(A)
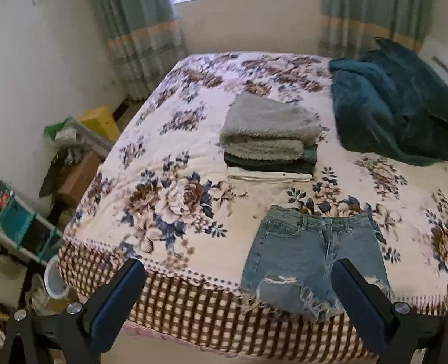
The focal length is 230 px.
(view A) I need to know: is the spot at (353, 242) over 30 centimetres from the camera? Yes.
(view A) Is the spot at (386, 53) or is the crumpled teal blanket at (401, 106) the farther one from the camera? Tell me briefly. It would be the spot at (386, 53).
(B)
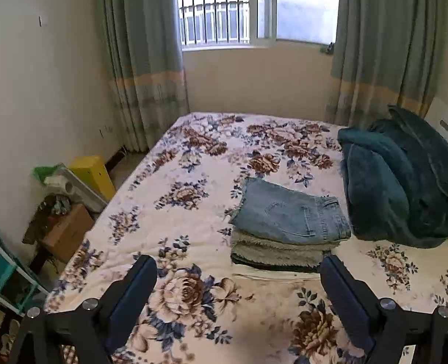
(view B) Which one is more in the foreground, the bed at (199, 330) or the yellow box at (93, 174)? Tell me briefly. The bed is the nearer one.
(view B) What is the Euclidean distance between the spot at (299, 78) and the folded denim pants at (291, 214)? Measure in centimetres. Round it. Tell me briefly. It's about 131 centimetres.
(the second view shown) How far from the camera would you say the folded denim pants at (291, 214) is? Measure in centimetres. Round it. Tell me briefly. 59 centimetres, roughly.
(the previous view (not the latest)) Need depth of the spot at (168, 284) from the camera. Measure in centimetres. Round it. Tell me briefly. 60 centimetres, roughly.
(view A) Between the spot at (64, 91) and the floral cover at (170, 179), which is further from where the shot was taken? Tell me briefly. The farther one is the spot at (64, 91).
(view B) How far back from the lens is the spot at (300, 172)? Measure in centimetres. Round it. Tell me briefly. Roughly 105 centimetres.
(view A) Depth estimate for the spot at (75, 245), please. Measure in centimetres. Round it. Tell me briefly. Roughly 75 centimetres from the viewpoint.
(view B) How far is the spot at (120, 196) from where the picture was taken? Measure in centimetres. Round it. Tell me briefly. 105 centimetres.
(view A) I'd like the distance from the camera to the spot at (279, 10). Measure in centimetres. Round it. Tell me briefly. The camera is 133 centimetres from the spot at (279, 10).
